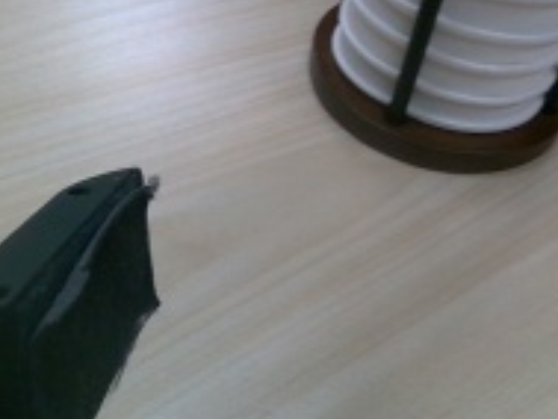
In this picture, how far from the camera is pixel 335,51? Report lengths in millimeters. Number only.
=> 241
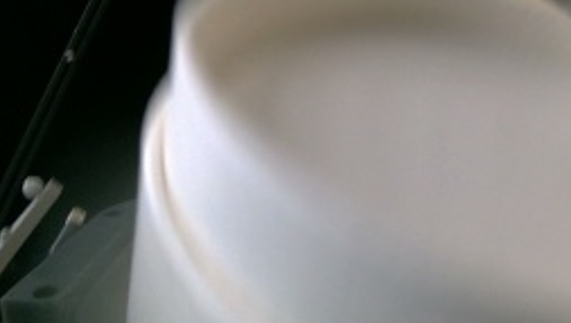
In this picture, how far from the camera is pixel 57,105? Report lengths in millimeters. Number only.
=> 1170
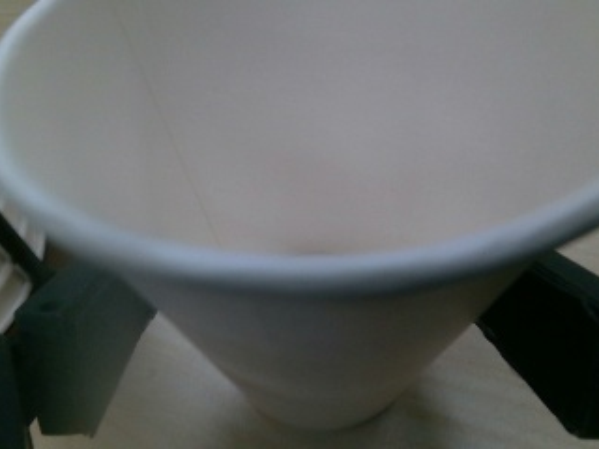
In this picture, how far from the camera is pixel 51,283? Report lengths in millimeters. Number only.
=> 70
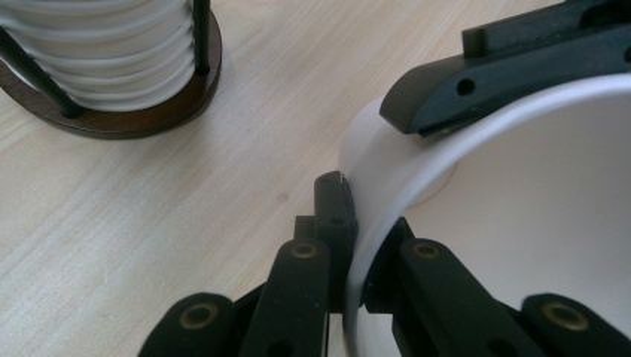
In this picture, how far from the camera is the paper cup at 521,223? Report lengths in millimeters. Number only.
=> 154
